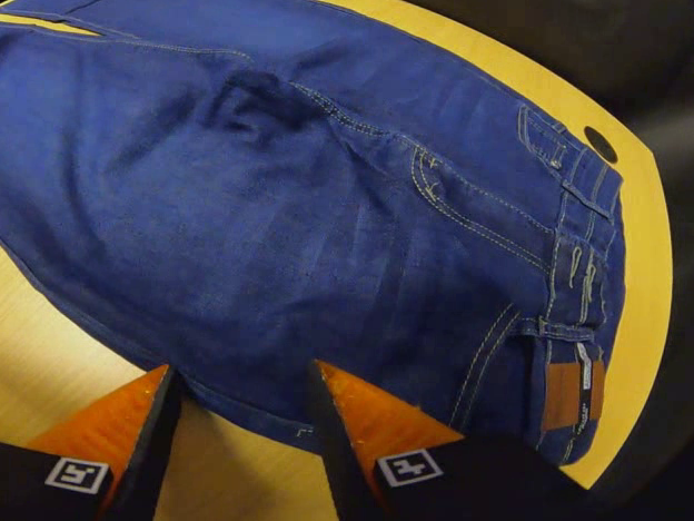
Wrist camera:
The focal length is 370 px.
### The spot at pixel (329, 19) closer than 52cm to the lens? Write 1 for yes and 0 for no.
1

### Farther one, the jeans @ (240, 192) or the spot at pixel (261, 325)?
The jeans @ (240, 192) is further away.

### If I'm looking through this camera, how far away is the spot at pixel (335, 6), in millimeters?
Depth: 294mm.

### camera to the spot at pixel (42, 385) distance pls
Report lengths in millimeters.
It's roughly 108mm from the lens.

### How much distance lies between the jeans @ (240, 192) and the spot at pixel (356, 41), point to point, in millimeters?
It's about 208mm.

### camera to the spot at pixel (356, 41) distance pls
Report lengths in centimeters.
About 25.7cm from the camera.

